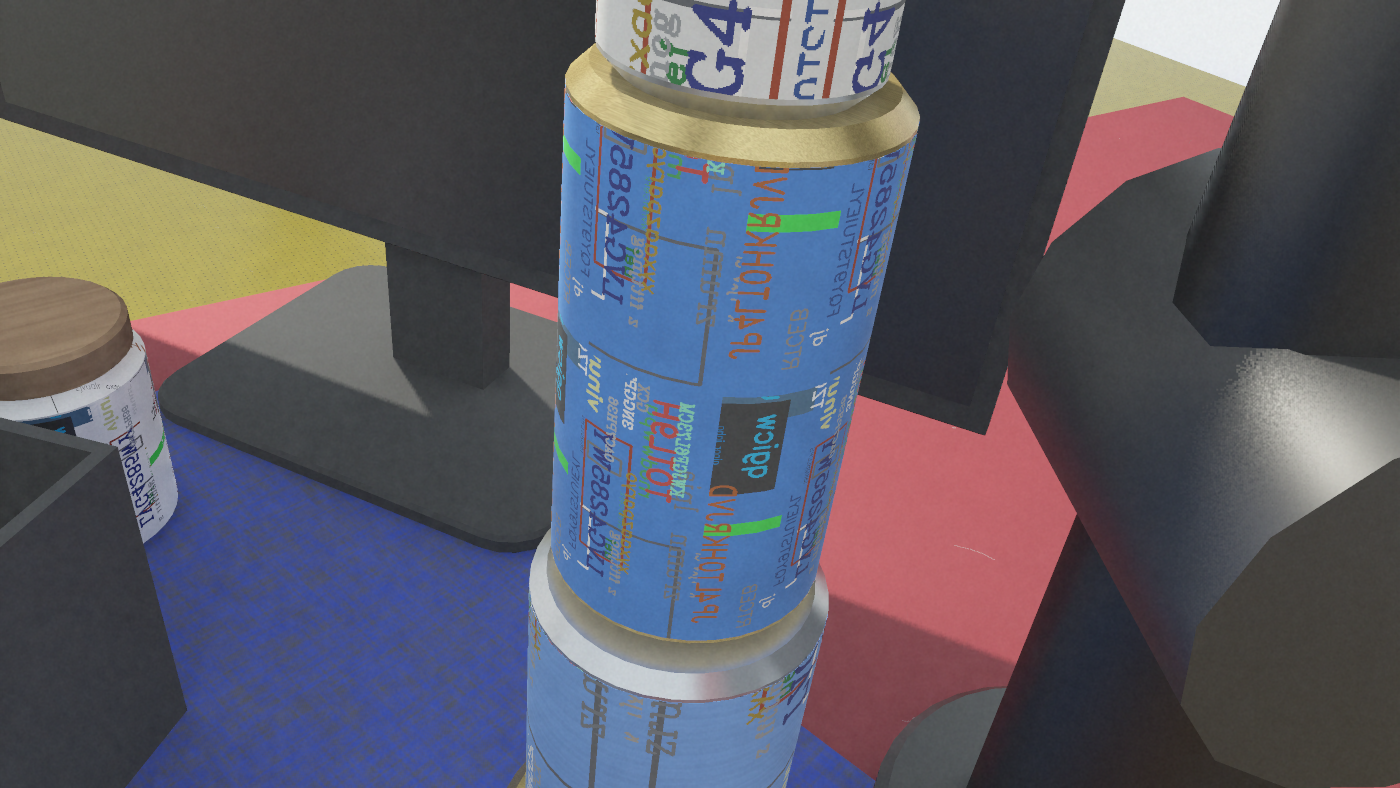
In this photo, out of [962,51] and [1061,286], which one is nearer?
[1061,286]

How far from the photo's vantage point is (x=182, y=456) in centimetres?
49.4

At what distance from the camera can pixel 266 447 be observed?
492mm

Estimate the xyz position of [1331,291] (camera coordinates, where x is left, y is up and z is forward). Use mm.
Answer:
(-113, 18, 192)

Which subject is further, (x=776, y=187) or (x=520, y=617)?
(x=520, y=617)

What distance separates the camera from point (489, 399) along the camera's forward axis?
0.54 metres

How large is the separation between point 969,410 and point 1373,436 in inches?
9.68

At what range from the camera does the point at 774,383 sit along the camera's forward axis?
7.85 inches

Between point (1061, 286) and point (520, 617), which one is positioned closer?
point (1061, 286)

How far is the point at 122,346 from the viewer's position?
40.5 centimetres

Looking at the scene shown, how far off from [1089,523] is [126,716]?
0.30m

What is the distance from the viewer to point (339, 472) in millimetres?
481

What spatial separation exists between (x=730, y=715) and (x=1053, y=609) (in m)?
0.10

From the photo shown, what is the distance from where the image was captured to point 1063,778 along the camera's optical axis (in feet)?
0.92

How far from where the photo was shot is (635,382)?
0.662ft

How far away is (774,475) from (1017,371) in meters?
0.10

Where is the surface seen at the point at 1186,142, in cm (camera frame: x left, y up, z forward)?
(-45.3, 23.4, 99.7)

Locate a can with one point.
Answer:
(711,346)
